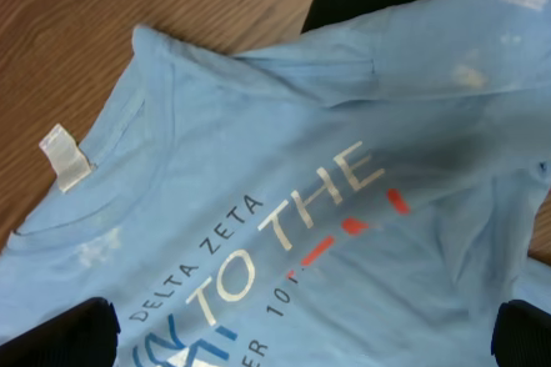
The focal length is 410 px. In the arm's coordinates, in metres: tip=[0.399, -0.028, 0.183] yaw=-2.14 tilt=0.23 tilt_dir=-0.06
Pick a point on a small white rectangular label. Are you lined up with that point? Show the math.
Small white rectangular label: pixel (68, 160)
Where the gripper would land: (338, 160)
Error right in the picture ~ -0.206 m
Error up in the picture ~ -0.006 m
Picture right, in the arm's axes = (cos(yaw), sin(yaw)) = (cos(-2.14), sin(-2.14)) = (-0.539, -0.842)
Picture up, in the arm's axes = (-sin(yaw), cos(yaw)) = (0.842, -0.539)
Move = error right * picture right + error up * picture up = -0.206 * (-0.539, -0.842) + (-0.006) * (0.842, -0.539) = (0.106, 0.177) m
Goal = tip + move = (0.399, -0.028) + (0.106, 0.177) = (0.505, 0.149) m
Length of the move = sqrt(0.106**2 + 0.177**2) = 0.206 m
Lined up (within 0.02 m)? 0.206 >= 0.02, so no
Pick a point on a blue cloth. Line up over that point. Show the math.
Blue cloth: pixel (335, 160)
Where the gripper would land: (338, 160)
Error right in the picture ~ -0.002 m
Error up in the picture ~ 0.000 m
Picture right, in the arm's axes = (cos(yaw), sin(yaw)) = (cos(-2.14), sin(-2.14)) = (-0.539, -0.842)
Picture up, in the arm's axes = (-sin(yaw), cos(yaw)) = (0.842, -0.539)
Move = error right * picture right + error up * picture up = -0.002 * (-0.539, -0.842) + 0.000 * (0.842, -0.539) = (0.001, 0.002) m
Goal = tip + move = (0.399, -0.028) + (0.001, 0.002) = (0.400, -0.026) m
Length of the move = sqrt(0.001**2 + 0.002**2) = 0.002 m
Lined up before moving (within 0.02 m)? 0.002 < 0.02, so yes
